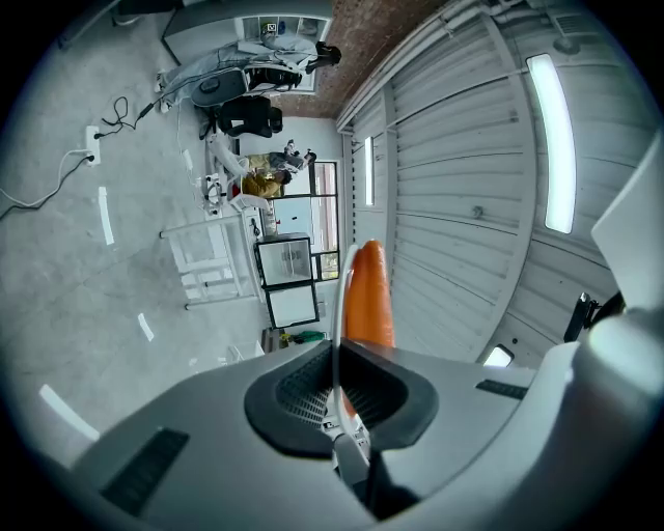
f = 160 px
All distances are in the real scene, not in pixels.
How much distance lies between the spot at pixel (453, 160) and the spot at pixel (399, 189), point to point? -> 1.04 metres.
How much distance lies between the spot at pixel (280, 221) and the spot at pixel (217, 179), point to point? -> 1.89 metres.
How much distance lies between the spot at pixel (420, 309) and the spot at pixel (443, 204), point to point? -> 1.63 metres.
